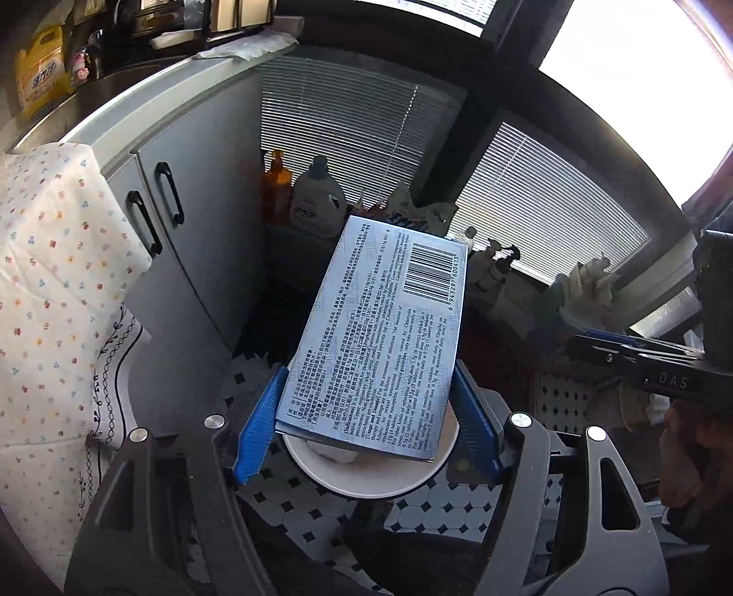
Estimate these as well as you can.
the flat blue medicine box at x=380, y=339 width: 6.2 centimeters.
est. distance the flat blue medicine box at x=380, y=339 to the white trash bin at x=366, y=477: 35.4 centimeters.
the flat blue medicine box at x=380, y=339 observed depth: 10.8 centimeters.
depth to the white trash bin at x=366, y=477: 35.4 centimeters.
